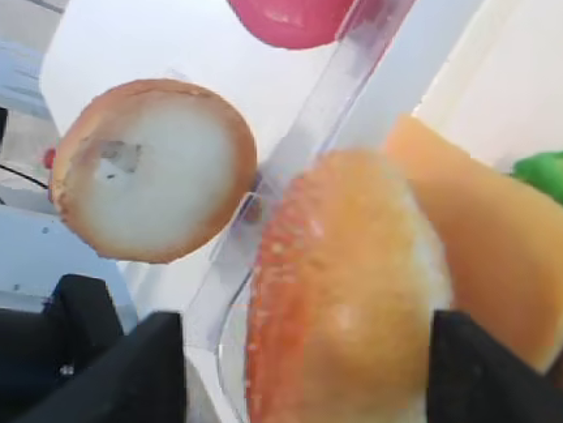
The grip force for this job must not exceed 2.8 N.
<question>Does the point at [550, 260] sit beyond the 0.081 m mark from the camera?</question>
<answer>Yes.</answer>
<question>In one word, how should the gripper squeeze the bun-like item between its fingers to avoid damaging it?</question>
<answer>Gently</answer>
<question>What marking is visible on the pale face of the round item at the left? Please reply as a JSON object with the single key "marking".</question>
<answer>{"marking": "a small grey patch"}</answer>
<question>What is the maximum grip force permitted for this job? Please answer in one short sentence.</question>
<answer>The maximum permitted grip force is 2.8 N.</answer>
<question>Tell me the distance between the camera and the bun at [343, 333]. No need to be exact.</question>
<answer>0.12 m.</answer>
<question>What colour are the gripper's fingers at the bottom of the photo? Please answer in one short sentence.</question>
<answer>The gripper's fingers are black.</answer>
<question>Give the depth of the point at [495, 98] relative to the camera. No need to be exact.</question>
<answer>0.24 m.</answer>
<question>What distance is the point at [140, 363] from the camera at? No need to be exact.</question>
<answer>0.10 m.</answer>
